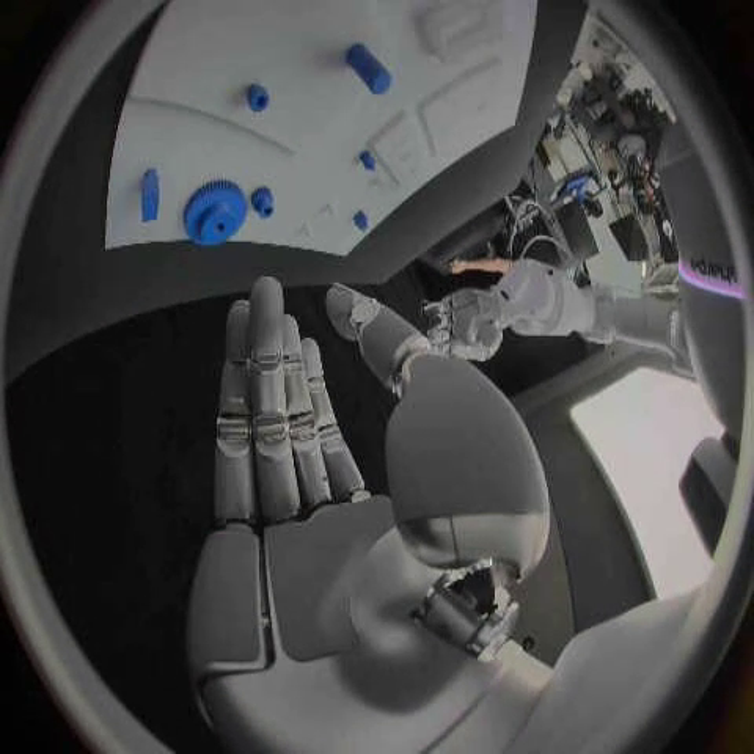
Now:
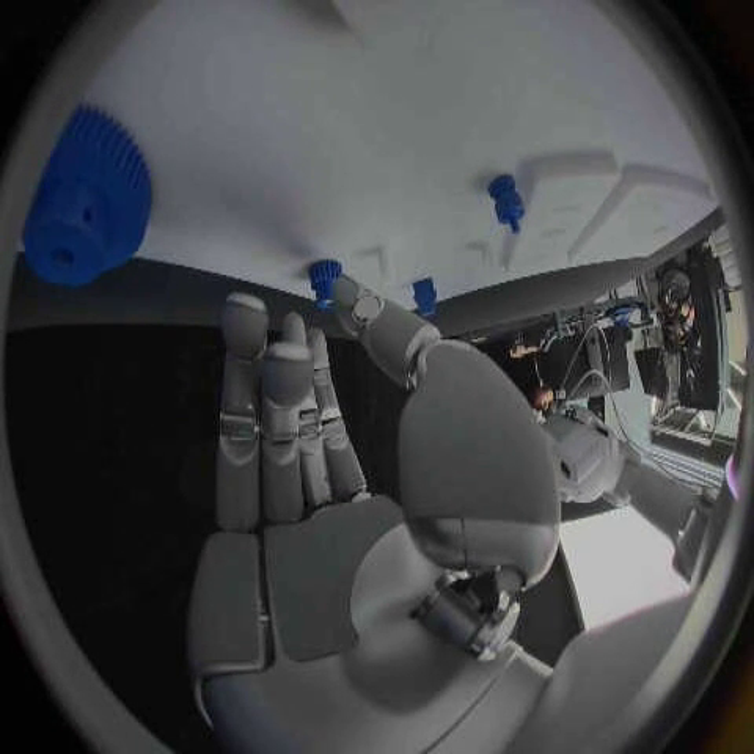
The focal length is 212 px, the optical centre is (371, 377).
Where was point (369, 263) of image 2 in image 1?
[323, 216]
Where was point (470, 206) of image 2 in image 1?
[358, 170]
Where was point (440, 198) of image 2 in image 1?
[343, 174]
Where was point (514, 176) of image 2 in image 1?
[368, 150]
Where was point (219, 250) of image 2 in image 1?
[260, 230]
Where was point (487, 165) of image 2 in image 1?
[354, 154]
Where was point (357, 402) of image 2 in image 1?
[356, 349]
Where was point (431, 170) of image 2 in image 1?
[334, 168]
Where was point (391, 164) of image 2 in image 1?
[320, 173]
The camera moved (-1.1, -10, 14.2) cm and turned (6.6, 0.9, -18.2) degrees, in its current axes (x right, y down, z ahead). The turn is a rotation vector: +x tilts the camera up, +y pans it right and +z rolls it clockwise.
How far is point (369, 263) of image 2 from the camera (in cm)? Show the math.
Match in image 1: (323, 216)
Lens distortion: too large to triangulate
Depth ≈ 13.7 cm
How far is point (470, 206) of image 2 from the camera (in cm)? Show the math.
Match in image 1: (358, 170)
Lens distortion: too large to triangulate
Depth ≈ 8.9 cm
